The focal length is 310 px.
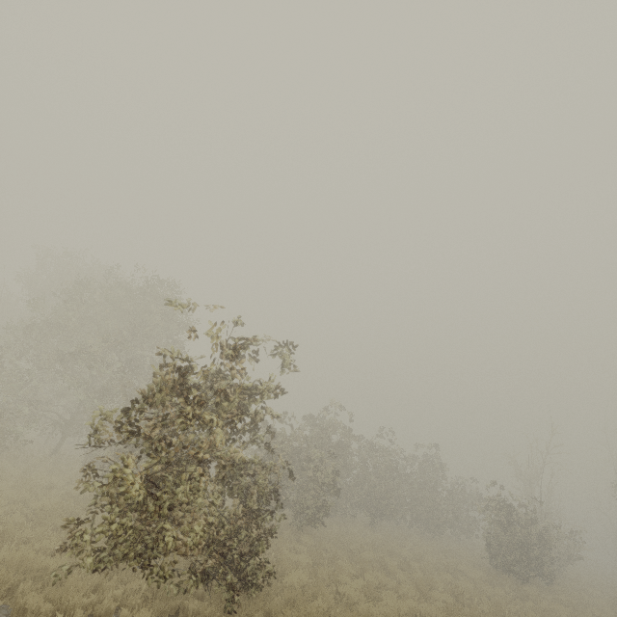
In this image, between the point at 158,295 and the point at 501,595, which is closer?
the point at 501,595

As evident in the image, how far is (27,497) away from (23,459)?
803cm

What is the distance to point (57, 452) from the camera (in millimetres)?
17672

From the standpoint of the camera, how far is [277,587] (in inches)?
360

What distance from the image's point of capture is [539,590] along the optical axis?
16734 mm

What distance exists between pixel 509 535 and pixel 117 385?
935 inches

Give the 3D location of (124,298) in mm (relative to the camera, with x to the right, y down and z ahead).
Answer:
(-11134, -614, 18703)

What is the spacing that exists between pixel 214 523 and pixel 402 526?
25155 millimetres

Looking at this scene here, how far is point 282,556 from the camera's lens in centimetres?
1039

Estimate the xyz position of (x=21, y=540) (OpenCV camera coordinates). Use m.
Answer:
(-7.15, 5.78, 7.70)

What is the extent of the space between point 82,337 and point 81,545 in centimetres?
1793

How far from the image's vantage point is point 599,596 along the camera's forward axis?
19.7 metres

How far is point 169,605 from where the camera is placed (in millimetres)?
6836

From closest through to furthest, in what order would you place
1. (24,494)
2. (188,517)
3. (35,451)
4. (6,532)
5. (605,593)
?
(188,517), (6,532), (24,494), (35,451), (605,593)

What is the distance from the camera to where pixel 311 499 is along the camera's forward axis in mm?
16156

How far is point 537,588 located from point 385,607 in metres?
14.1

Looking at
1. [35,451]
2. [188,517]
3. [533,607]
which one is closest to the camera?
[188,517]

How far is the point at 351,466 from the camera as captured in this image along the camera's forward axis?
22.8m

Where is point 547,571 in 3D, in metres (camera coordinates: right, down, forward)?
(13.86, 15.26, 17.92)

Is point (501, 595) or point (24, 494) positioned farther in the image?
point (501, 595)

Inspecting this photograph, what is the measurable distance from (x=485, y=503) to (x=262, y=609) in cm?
1838

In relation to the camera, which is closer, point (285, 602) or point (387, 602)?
point (285, 602)

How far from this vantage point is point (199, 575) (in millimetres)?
6074
